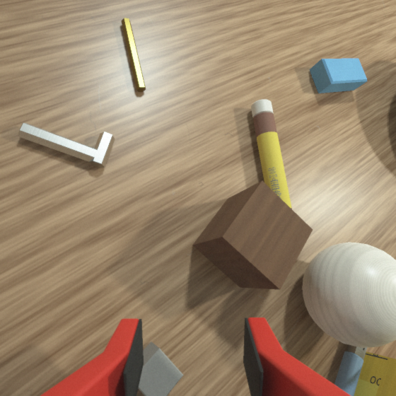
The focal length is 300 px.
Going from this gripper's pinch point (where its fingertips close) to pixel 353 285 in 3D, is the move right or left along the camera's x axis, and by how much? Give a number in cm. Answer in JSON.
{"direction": "right", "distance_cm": 7.9}

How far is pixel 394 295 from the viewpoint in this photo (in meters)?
0.144

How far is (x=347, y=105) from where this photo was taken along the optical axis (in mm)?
255

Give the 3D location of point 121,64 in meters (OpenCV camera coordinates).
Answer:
(-0.046, -0.082, 0.182)

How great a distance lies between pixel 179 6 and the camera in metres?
0.211

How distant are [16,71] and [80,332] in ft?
0.451

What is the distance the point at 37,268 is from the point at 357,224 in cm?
21.4

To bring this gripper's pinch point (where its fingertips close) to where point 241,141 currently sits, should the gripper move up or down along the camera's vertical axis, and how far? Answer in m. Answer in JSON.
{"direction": "up", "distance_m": 0.098}

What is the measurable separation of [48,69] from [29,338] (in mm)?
137

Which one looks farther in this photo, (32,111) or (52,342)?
(32,111)

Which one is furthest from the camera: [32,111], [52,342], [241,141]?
[241,141]

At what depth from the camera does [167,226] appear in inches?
6.62

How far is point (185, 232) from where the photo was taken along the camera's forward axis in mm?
171

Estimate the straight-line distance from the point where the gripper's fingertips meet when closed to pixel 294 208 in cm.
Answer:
11.8

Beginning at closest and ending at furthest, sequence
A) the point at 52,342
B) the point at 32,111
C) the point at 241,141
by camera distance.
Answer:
the point at 52,342 < the point at 32,111 < the point at 241,141

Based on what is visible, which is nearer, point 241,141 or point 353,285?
point 353,285

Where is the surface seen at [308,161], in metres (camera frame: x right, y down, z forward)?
(0.082, -0.028, 0.222)

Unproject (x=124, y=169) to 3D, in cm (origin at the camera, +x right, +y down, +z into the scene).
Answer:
(-4.1, -1.6, 16.7)

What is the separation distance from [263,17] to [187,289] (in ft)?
0.719

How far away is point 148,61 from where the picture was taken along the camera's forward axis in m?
0.190

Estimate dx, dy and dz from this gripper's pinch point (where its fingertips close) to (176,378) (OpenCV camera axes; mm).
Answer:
(-8, 22, 10)

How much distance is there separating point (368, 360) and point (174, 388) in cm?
12.7

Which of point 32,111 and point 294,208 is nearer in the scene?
point 32,111

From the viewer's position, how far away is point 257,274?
0.475 ft

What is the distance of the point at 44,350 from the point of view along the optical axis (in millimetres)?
133

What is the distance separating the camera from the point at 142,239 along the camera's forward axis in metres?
0.161

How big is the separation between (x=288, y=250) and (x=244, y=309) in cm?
4.9
